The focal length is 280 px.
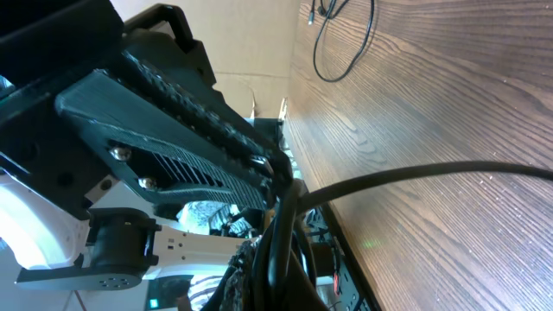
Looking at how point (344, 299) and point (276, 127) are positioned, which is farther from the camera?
point (276, 127)

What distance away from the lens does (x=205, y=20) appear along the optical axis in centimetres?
77.0

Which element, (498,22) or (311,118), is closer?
(498,22)

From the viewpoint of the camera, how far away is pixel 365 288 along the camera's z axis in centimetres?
46.9

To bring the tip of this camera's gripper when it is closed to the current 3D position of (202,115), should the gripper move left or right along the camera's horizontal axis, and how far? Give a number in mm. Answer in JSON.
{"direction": "left", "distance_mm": 25}

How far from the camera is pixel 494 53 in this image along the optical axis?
0.839 ft

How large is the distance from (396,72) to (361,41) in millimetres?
120

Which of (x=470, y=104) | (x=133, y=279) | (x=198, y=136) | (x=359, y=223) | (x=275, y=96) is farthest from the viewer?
(x=275, y=96)

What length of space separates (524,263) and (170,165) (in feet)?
0.959

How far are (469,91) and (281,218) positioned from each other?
293 mm

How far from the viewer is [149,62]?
0.104 metres

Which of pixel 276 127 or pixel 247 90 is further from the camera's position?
pixel 276 127

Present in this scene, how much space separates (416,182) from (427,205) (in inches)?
1.22

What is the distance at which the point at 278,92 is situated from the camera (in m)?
0.925

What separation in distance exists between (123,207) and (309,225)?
14.67 inches

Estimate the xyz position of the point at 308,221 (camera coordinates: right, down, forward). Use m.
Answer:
(0.076, 0.150, 0.617)

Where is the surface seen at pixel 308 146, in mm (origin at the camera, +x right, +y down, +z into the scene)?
(90, -18, 744)

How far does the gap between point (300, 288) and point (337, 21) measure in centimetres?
59.6

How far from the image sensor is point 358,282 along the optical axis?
47.4 centimetres

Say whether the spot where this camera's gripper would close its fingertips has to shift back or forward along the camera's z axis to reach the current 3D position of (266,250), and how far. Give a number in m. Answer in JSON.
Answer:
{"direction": "back", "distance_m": 0.018}

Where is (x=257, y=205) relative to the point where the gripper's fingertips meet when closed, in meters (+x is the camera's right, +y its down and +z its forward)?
(-0.006, -0.017, 0.003)

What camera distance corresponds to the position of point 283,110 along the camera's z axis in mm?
964

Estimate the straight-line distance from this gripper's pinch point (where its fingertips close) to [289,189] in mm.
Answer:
23

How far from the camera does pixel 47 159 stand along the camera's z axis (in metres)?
0.105

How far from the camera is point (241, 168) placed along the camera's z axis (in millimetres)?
93

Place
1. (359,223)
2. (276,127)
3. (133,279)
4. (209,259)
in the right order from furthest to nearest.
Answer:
(276,127)
(359,223)
(209,259)
(133,279)

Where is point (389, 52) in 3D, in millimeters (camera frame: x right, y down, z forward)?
(167, -146, 404)
